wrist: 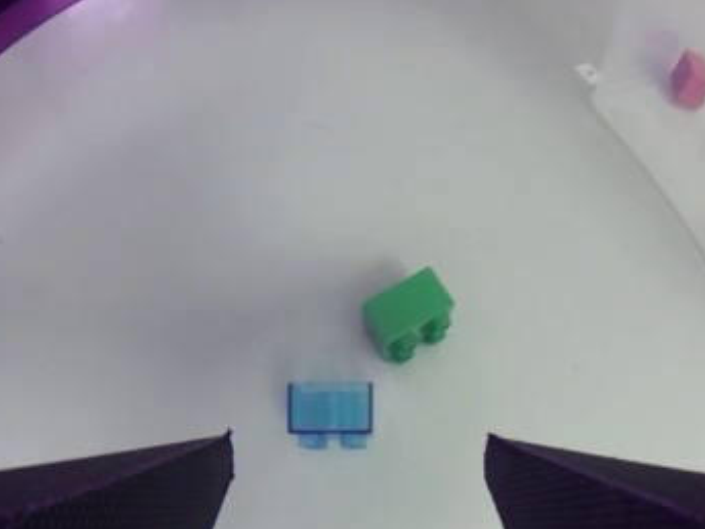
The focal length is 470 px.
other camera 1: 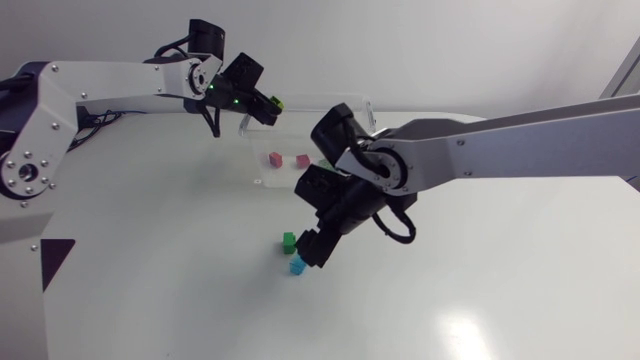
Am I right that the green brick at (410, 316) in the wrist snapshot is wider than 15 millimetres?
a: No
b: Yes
b: Yes
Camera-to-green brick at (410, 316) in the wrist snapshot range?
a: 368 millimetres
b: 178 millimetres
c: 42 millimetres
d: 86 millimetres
b: 178 millimetres
